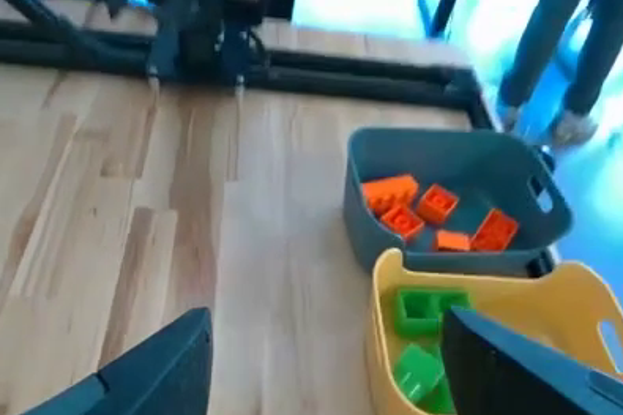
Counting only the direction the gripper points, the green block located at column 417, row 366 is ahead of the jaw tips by 249 mm.
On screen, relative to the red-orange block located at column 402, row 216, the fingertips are lower.
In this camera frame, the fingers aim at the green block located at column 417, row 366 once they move down.
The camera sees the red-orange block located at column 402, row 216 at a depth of 532 mm.
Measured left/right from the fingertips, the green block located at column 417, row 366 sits 95 mm right.
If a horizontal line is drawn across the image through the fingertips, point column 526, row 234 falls above it.
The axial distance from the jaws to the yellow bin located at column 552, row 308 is 313 mm.
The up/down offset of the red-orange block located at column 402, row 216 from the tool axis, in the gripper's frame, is 106 mm down.
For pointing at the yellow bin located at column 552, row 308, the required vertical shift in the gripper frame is down.
